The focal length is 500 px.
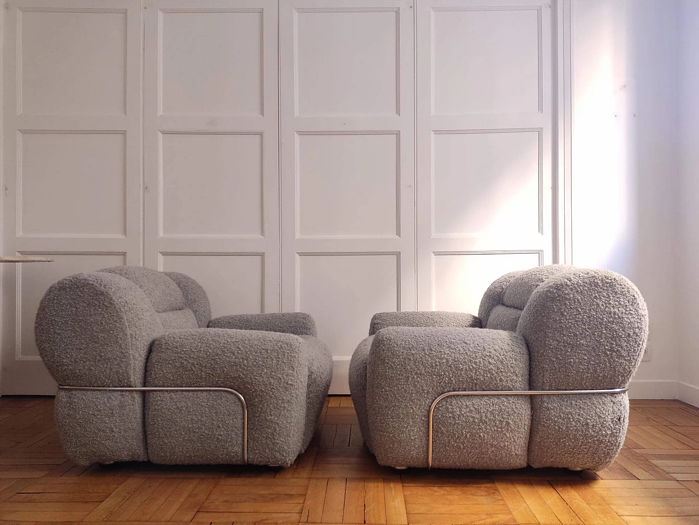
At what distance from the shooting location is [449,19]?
9.20 feet

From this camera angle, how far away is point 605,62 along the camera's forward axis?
278cm

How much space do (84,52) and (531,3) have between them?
99.5 inches

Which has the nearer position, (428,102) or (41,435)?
(41,435)

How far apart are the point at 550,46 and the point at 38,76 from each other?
2889 millimetres

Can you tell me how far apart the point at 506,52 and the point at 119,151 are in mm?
2250

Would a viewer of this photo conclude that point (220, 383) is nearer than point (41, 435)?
Yes

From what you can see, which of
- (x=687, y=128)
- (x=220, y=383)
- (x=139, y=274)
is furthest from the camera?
(x=687, y=128)

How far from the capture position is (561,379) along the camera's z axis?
1494mm

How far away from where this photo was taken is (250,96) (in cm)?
280

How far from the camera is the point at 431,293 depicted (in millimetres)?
2781

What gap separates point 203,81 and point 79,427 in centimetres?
197

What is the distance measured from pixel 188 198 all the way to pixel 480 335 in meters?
1.90

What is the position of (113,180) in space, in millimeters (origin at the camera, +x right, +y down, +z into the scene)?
(-1328, -460, 2809)

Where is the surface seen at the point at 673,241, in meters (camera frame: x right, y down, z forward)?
(1.78, -0.11, 2.74)

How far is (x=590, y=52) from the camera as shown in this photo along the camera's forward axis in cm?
278

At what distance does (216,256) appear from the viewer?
279 centimetres

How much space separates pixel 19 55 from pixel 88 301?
82.4 inches

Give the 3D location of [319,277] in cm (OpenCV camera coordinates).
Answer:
(-17, 8, 279)

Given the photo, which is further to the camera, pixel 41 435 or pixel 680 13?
pixel 680 13

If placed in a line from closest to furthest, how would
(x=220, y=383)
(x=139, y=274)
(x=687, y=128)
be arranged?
(x=220, y=383)
(x=139, y=274)
(x=687, y=128)

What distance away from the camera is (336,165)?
2.81 meters

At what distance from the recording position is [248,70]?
2799mm
